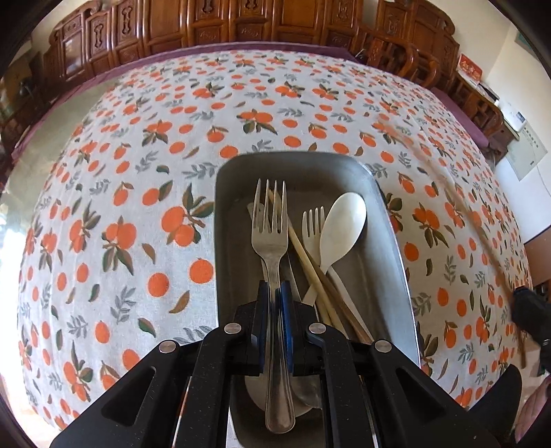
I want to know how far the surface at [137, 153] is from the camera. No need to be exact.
About 21 centimetres from the camera.
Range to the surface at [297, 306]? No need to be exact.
Maybe 10 centimetres.
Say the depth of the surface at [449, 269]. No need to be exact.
It's about 19 centimetres away.
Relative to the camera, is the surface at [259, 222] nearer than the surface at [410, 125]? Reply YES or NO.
YES
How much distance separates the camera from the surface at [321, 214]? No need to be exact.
Maybe 18 centimetres.
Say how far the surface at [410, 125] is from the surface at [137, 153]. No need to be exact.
My estimate is 45 centimetres.
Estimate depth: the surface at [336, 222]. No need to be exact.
About 17 centimetres from the camera.
